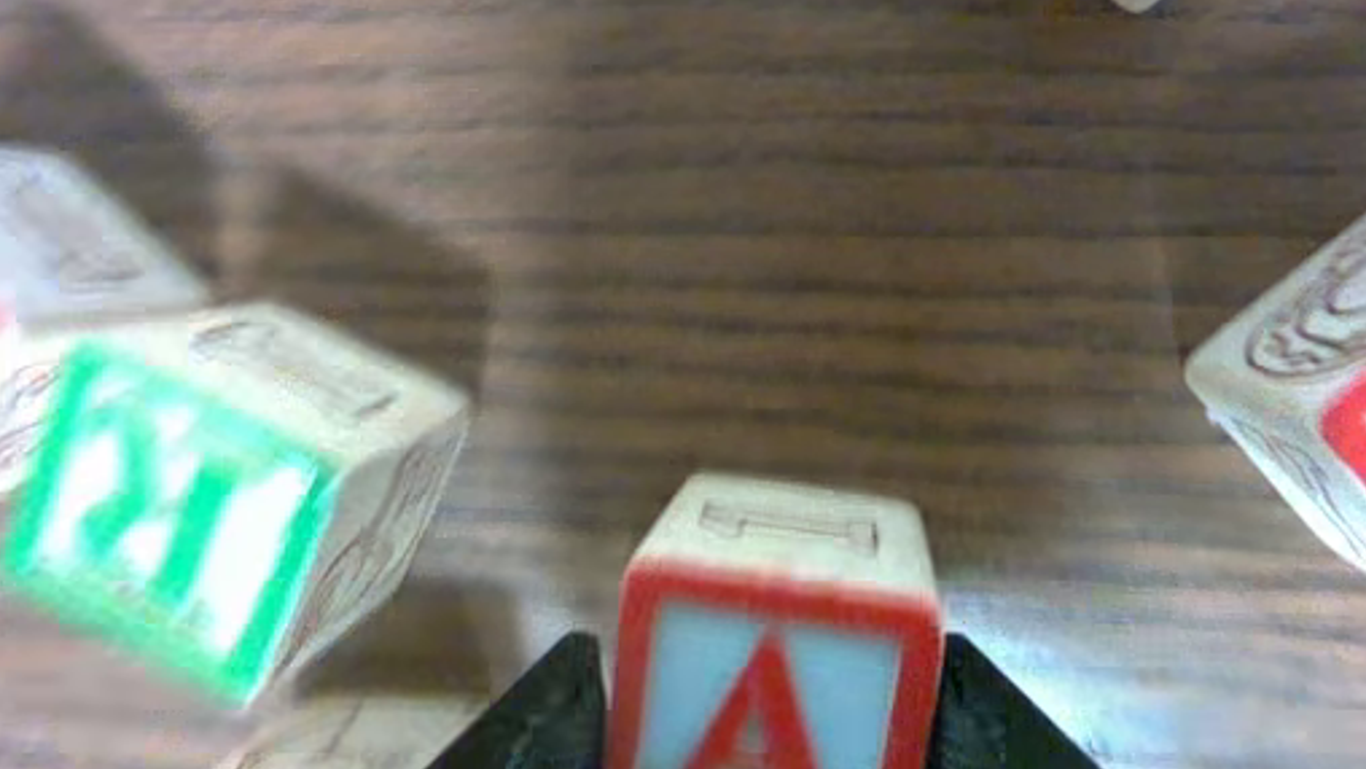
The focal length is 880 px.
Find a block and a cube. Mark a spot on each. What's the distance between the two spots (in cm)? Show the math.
Block: pixel (781, 592), depth ≈ 7.7 cm
Cube: pixel (248, 453), depth ≈ 8.2 cm
Offset across the image ≈ 5.1 cm
Depth offset = 8.2 - 7.7 = 0.5 cm
Distance = √(offset across the image² + depth offset²) = √(5.1² + 0.5²) = 5.1 cm
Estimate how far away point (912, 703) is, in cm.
7.6
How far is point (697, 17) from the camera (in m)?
0.100
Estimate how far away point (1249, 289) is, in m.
0.098
